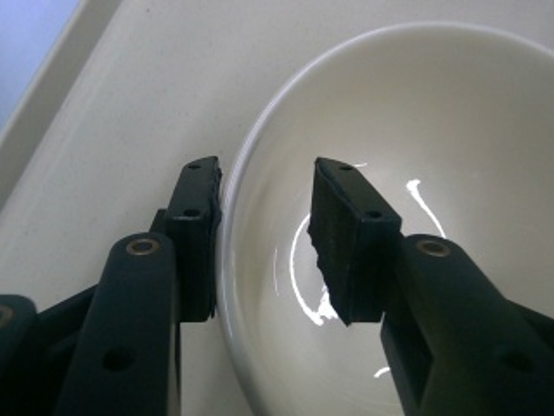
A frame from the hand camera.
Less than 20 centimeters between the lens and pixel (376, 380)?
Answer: Yep
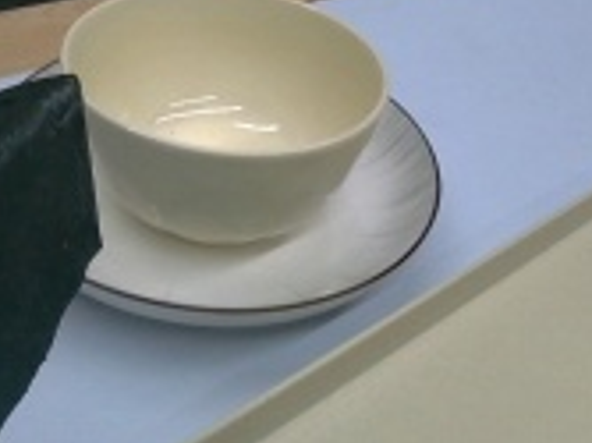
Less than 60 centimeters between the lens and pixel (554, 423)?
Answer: Yep
